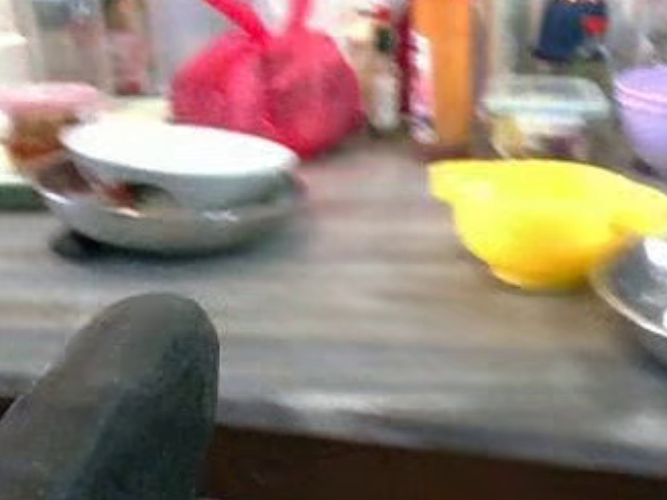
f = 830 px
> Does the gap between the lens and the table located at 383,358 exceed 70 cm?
no
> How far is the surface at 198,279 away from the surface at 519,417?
23.2 cm
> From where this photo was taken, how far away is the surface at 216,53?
78.3 cm
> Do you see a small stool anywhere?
no
